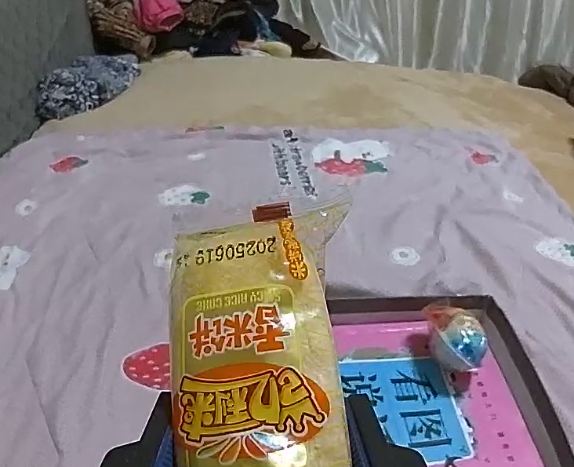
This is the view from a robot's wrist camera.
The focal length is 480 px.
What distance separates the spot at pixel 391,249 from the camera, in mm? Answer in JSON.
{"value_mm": 574}

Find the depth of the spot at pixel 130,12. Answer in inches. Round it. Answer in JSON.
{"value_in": 60}

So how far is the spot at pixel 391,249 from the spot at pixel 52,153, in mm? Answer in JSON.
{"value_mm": 603}

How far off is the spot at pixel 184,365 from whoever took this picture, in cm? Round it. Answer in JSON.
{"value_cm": 10}

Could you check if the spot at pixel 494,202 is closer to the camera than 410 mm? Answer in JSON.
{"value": false}

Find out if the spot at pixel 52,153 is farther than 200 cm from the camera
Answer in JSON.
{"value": false}

